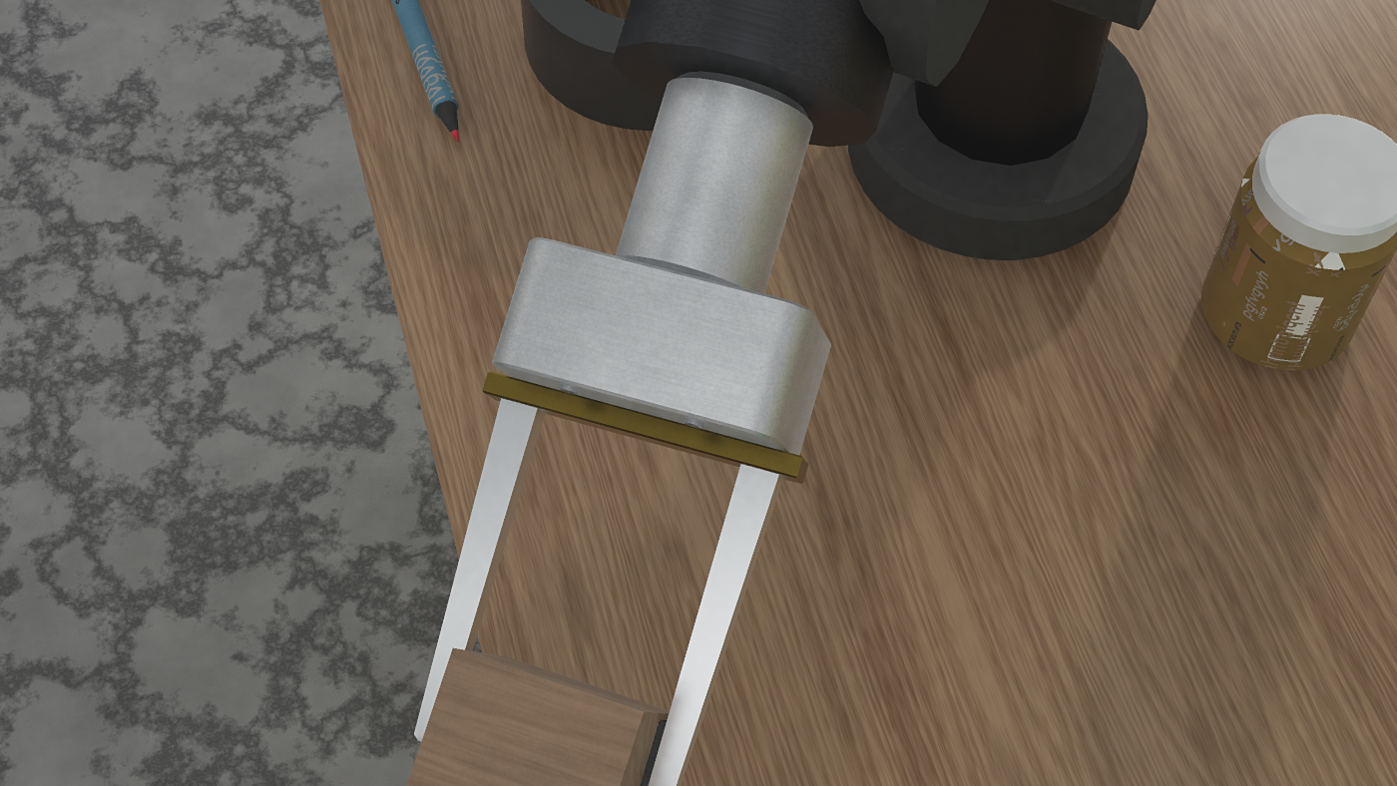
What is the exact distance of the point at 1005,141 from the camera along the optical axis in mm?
836

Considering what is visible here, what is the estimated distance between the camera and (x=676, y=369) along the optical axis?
20.08 inches

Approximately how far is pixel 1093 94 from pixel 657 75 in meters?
0.37

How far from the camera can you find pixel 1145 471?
80.9 centimetres

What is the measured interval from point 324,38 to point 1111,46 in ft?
3.46

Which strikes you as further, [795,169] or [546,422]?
[546,422]

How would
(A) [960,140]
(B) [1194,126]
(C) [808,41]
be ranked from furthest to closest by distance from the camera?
(B) [1194,126], (A) [960,140], (C) [808,41]

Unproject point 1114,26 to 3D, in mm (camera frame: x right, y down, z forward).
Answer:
(191, -169, 938)

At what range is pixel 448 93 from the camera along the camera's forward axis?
2.943 ft

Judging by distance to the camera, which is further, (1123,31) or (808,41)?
(1123,31)

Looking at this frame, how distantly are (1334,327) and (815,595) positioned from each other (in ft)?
0.77

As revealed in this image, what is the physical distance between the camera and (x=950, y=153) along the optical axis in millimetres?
851

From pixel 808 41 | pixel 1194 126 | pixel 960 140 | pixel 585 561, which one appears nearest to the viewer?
pixel 808 41

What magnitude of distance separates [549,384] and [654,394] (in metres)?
0.04

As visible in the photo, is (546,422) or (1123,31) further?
(1123,31)

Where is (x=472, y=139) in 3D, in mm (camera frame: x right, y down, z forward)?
(-99, -112, 897)

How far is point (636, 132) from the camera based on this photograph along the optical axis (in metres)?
0.90

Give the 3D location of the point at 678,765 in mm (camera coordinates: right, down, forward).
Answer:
(-5, 95, 518)

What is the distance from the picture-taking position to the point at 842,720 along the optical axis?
2.460 feet

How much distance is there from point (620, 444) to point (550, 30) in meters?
0.19

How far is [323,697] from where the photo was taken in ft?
4.77

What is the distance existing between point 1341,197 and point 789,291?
22.4 cm

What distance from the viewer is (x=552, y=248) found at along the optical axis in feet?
1.71
